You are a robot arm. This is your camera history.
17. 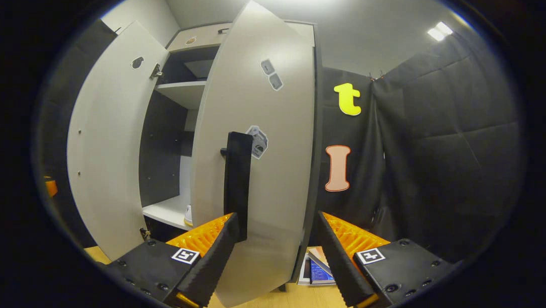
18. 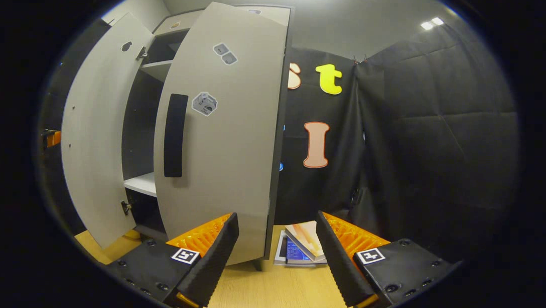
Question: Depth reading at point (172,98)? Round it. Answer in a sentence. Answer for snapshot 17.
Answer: I'd estimate 48 cm.

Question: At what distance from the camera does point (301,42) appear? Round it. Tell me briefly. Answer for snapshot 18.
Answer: 89 cm.

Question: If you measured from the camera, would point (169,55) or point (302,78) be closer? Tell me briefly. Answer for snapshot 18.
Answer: point (169,55)

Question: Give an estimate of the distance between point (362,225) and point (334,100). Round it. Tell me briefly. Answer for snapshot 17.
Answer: Close to 95 cm.

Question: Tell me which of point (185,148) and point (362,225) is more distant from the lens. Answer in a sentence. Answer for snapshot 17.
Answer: I think point (362,225).

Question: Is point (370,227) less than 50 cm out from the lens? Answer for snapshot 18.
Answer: no

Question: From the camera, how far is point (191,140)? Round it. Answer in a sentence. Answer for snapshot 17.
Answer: Point (191,140) sits about 63 cm away.

